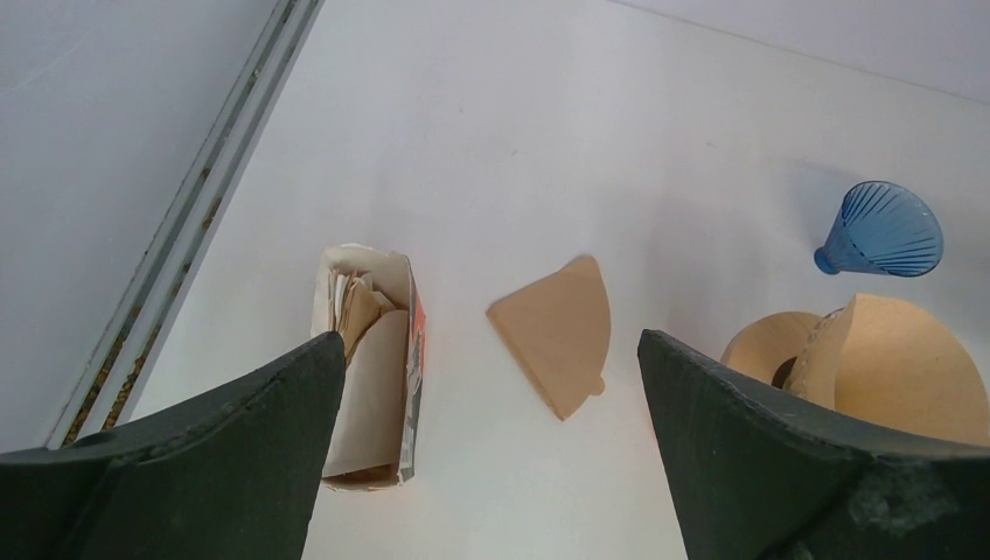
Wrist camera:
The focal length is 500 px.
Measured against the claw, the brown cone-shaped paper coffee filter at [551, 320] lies right.
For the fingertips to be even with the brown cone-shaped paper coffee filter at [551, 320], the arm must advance 17.8 cm.
